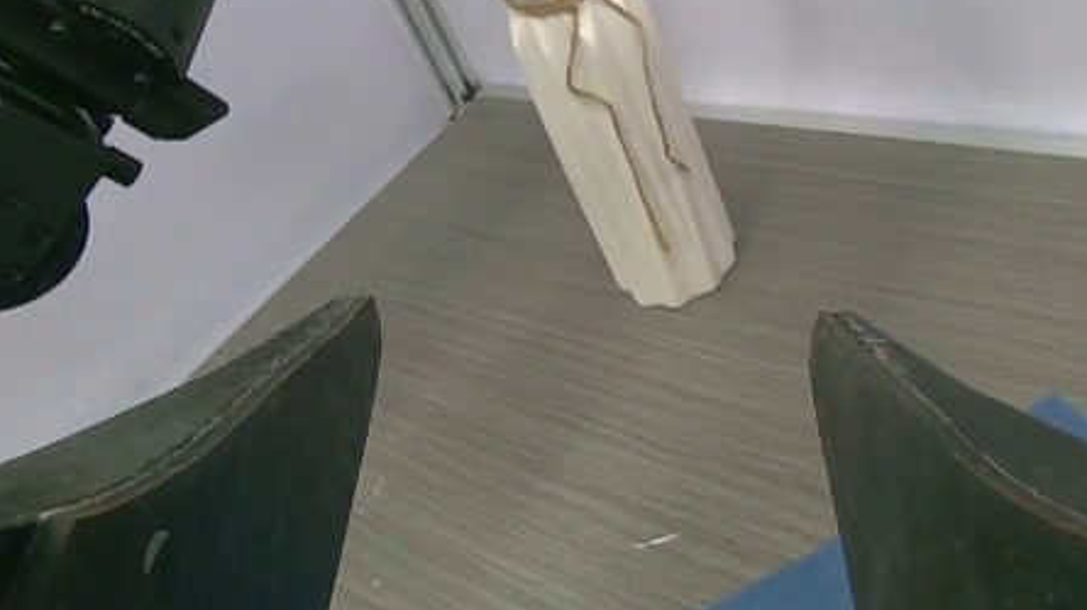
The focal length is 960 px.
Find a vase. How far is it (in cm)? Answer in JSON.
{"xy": [594, 62], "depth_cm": 49.2}
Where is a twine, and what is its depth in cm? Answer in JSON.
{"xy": [567, 3], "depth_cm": 47.9}
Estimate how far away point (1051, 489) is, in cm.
7.9
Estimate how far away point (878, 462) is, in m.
0.12
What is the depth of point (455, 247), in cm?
73.2
